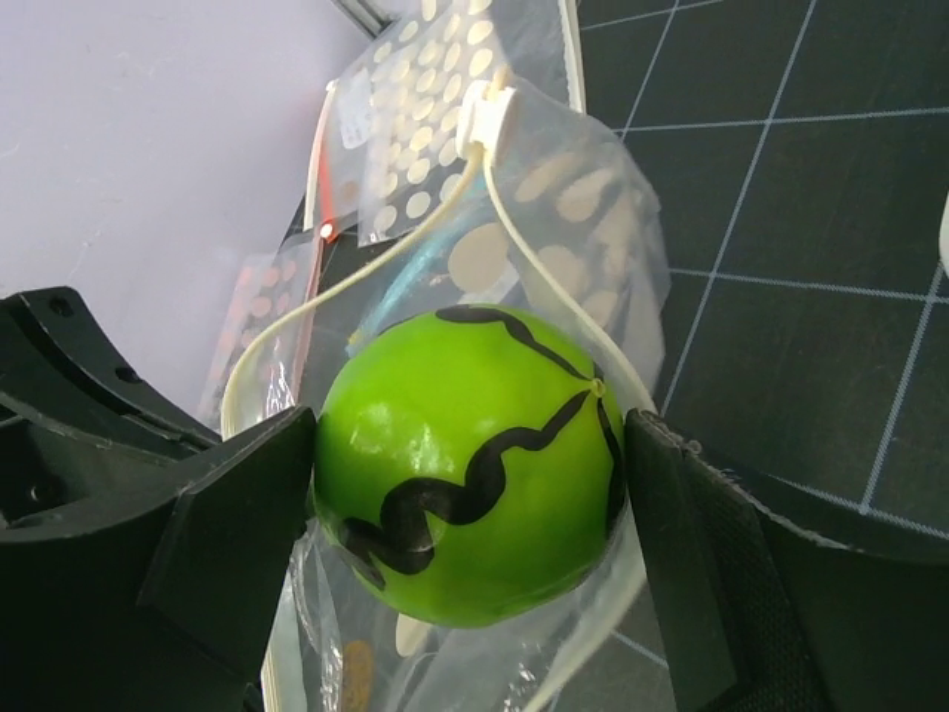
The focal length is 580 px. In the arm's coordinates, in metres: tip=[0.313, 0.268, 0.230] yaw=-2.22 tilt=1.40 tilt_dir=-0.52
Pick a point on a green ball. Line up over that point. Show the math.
Green ball: pixel (469, 496)
Going straight down, the gripper lands at: (465, 425)
Gap right in the image ~ 0.014 m
Gap up in the image ~ -0.023 m
Image right, in the arm's axes = (cos(yaw), sin(yaw)) = (cos(-2.22), sin(-2.22)) = (-0.605, -0.797)
Image up, in the arm's axes = (-sin(yaw), cos(yaw)) = (0.797, -0.605)
Move = gap right * image right + gap up * image up = 0.014 * (-0.605, -0.797) + (-0.023) * (0.797, -0.605) = (-0.027, 0.003) m
Target = tip + move = (0.313, 0.268) + (-0.027, 0.003) = (0.286, 0.271) m
Length of the move = sqrt((-0.027)**2 + 0.003**2) = 0.027 m
Already lined up (within 0.02 m)? 0.027 >= 0.02, so no
